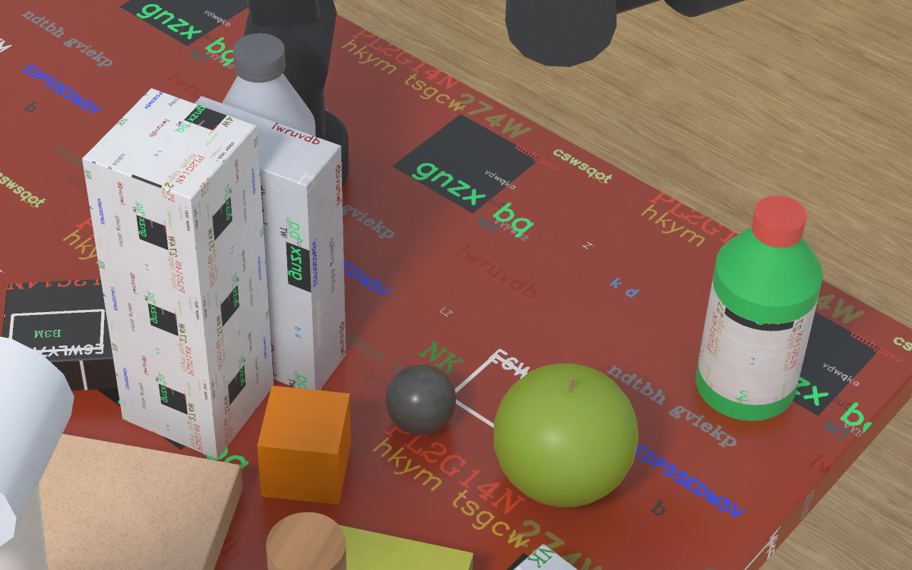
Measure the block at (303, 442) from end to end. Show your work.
Actual size ≈ 6.5 cm
Opposite edges: (298, 499), (309, 389)
Size in pixels = sqrt((309 - 298)^2 + (499 - 389)^2) = 111 px
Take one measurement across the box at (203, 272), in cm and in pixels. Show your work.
Actual size ≈ 9.4 cm
Opposite edges: (101, 279), (265, 268)
Size in pixels = sqrt((265 - 101)^2 + (279 - 268)^2) = 164 px
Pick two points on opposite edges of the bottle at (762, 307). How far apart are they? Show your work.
Actual size ≈ 6.2 cm
Opposite edges: (709, 296), (812, 319)
Size in pixels = sqrt((812 - 709)^2 + (319 - 296)^2) = 106 px
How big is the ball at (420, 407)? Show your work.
Actual size ≈ 4.2 cm
Opposite edges: (420, 364), (420, 434)
Size in pixels = 434 - 364 = 70 px
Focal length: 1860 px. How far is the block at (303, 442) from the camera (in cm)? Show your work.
Distance from the camera = focal length * actual size / size in pixels = 1860 * 6.5 / 111 = 108.9 cm
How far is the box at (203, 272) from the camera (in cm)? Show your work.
Distance from the camera = focal length * actual size / size in pixels = 1860 * 9.4 / 164 = 106.6 cm
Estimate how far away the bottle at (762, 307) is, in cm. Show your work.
Distance from the camera = focal length * actual size / size in pixels = 1860 * 6.2 / 106 = 108.8 cm
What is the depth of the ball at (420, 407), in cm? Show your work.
Distance from the camera = focal length * actual size / size in pixels = 1860 * 4.2 / 70 = 111.6 cm
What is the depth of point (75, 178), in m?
1.285
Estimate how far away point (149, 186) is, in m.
0.970
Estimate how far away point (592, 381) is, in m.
1.063
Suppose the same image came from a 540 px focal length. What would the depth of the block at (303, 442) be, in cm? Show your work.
Distance from the camera = focal length * actual size / size in pixels = 540 * 6.5 / 111 = 31.6 cm
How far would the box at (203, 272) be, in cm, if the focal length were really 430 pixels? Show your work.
Distance from the camera = focal length * actual size / size in pixels = 430 * 9.4 / 164 = 24.6 cm
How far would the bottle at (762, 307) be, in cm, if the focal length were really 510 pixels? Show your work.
Distance from the camera = focal length * actual size / size in pixels = 510 * 6.2 / 106 = 29.8 cm
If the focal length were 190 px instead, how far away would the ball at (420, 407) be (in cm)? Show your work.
Distance from the camera = focal length * actual size / size in pixels = 190 * 4.2 / 70 = 11.4 cm
